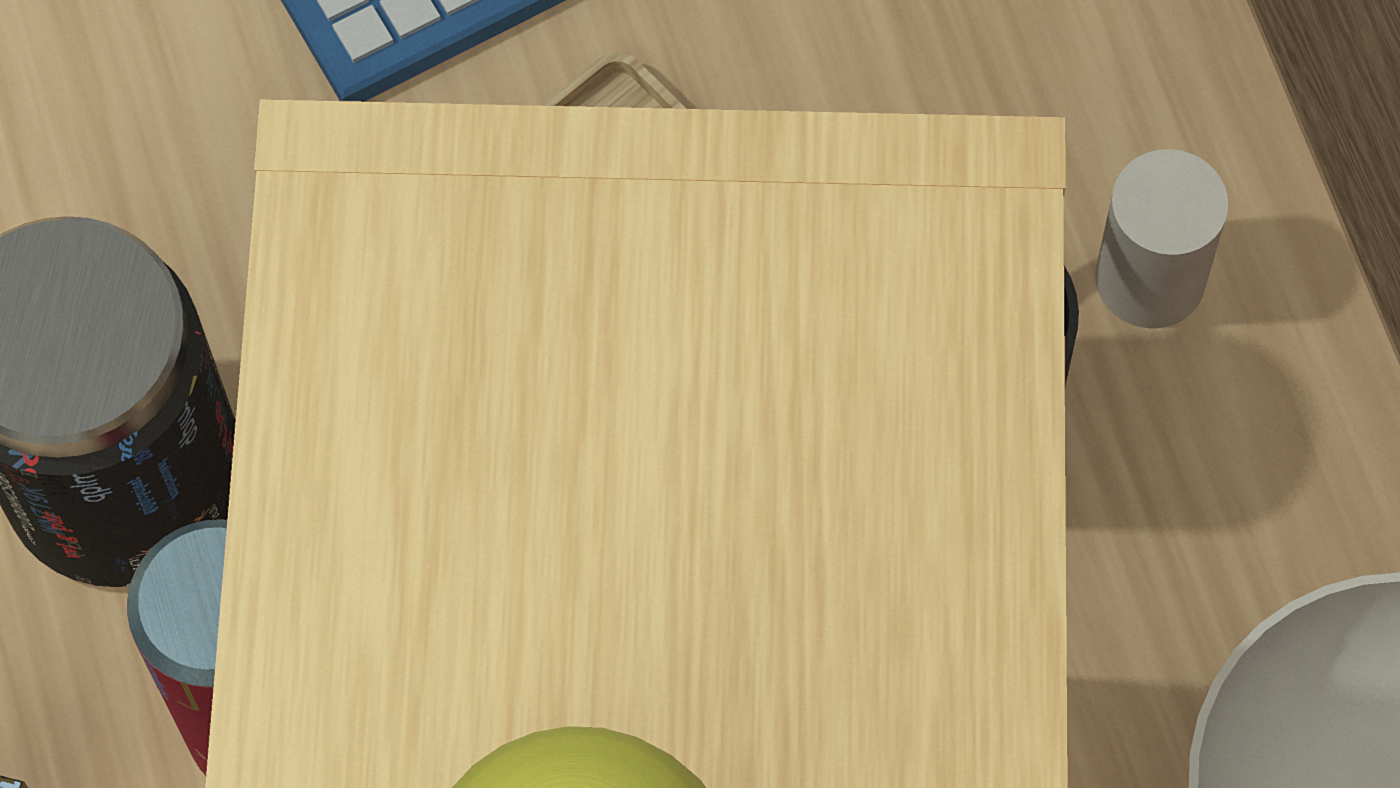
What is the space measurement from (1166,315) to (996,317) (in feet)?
1.488

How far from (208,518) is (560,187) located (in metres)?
0.420

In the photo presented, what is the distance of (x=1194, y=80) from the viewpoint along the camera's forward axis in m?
1.311

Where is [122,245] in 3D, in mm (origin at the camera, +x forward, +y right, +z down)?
(1145, -180, -46)

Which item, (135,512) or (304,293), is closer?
(304,293)

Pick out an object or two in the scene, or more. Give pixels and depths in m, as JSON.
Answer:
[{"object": "jar", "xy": [104, 400], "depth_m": 1.126}]

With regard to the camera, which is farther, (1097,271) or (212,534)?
(1097,271)

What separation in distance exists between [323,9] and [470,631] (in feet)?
1.807

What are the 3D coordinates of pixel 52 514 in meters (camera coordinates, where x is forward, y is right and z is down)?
(1.175, -0.208, 0.039)

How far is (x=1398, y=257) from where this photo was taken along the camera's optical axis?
210.7 centimetres

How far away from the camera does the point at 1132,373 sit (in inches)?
49.98

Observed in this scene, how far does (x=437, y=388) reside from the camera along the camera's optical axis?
2.682 ft

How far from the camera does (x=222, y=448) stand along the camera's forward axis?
1.207 metres

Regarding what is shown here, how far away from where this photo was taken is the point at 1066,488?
49.37 inches

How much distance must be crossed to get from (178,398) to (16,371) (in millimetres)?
51

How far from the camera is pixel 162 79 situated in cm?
131.6

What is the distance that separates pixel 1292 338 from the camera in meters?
1.274

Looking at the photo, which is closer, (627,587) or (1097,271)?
(627,587)
